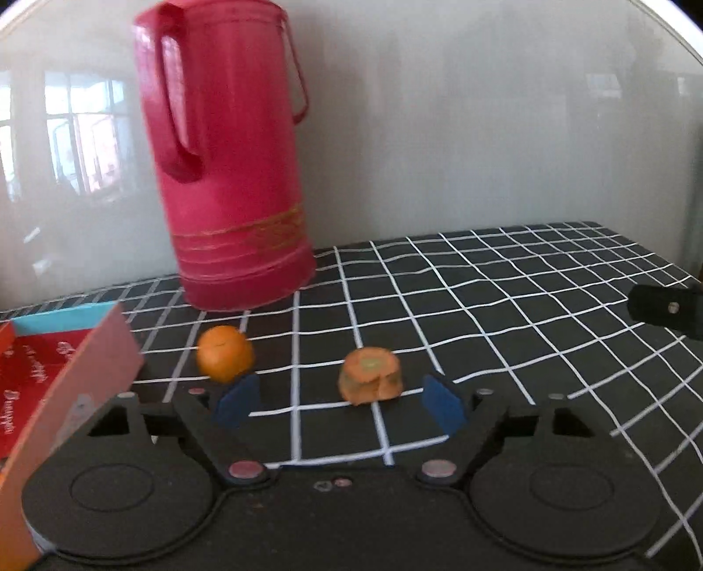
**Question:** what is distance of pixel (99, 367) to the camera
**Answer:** 16.7 centimeters

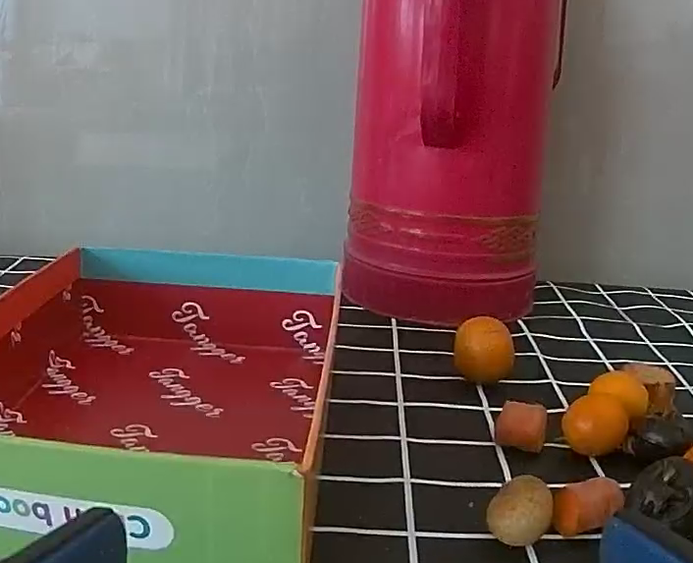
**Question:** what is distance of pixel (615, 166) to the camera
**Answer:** 62.3 centimeters

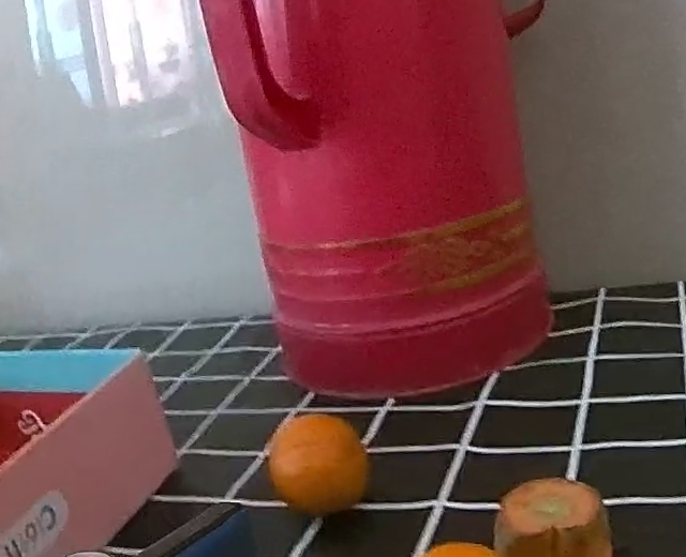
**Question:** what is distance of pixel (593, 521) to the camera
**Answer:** 22.2 centimeters

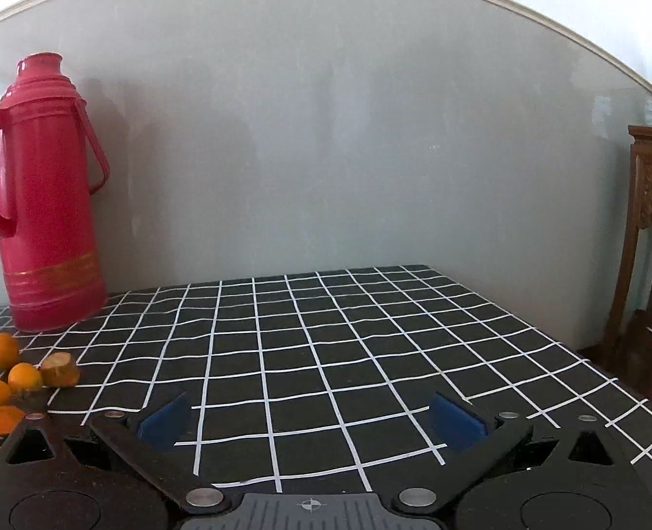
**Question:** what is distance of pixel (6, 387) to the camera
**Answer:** 19.0 centimeters

